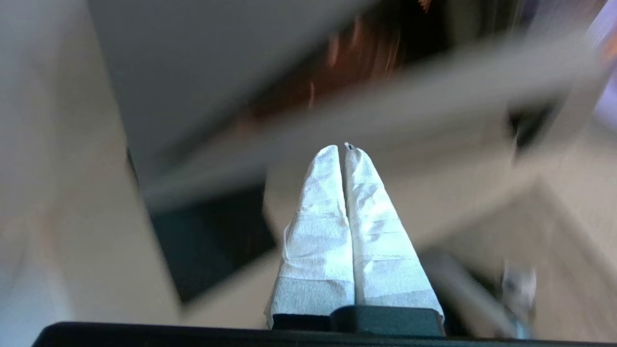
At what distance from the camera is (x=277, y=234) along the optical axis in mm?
554

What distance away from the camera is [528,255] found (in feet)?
1.30

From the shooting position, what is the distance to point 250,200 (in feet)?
1.88

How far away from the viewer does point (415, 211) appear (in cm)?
45.0

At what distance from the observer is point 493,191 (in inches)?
16.22

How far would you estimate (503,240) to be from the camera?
1.335 ft

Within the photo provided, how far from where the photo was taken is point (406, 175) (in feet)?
1.49

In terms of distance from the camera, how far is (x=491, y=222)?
41.2cm

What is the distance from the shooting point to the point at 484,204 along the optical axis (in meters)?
0.41
